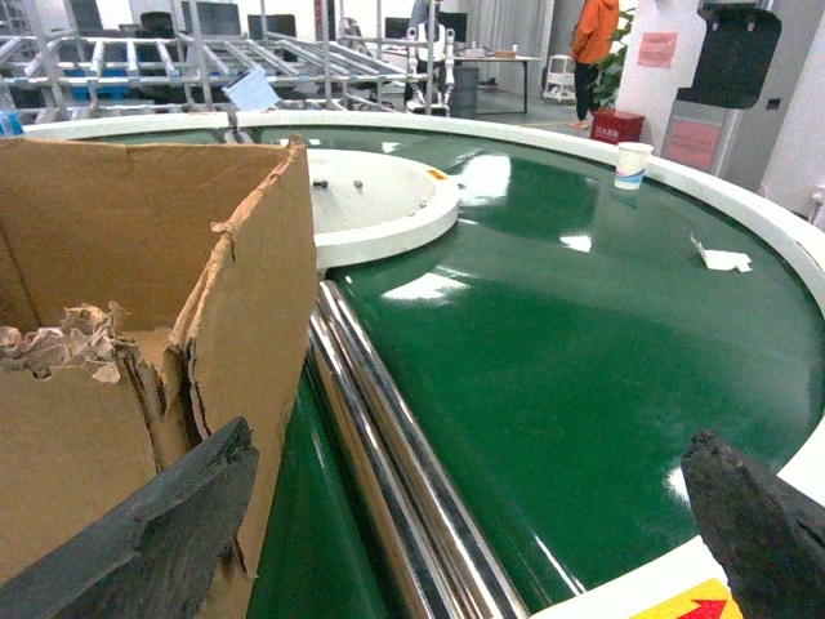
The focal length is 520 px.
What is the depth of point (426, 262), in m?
0.742
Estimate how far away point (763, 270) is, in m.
0.783
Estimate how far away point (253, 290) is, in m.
0.270
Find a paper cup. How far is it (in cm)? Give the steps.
Position in the image: (634, 154)
Edges: (632, 188), (635, 142)
Span in the image = sqrt((635 - 632)**2 + (188 - 142)**2) = 46 px
Real span ~ 9.8 cm
Distance from the camera = focal length * real span / span in the image = 520 * 9.8 / 46 = 110.8 cm
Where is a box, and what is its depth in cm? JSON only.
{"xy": [190, 235], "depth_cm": 46.8}
